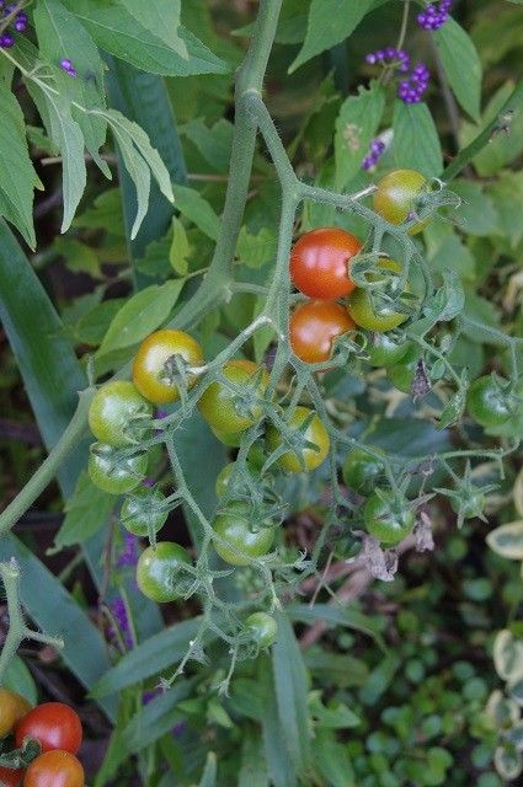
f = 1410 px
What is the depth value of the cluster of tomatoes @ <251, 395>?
47.8 cm
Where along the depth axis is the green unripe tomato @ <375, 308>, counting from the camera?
48.3 cm
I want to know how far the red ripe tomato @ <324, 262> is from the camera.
49.0 cm
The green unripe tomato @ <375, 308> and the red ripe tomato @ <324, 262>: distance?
2.5 cm
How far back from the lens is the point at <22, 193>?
50.4 cm
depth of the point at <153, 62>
51.5 cm
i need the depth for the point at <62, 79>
49.2 cm
